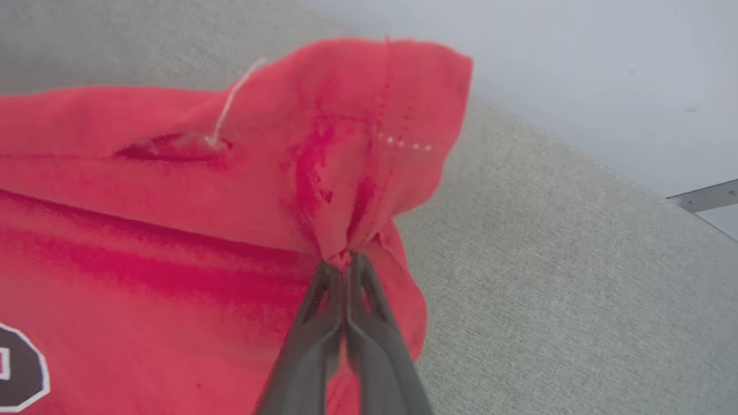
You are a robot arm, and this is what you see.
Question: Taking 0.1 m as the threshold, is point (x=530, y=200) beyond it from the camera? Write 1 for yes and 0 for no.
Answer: 1

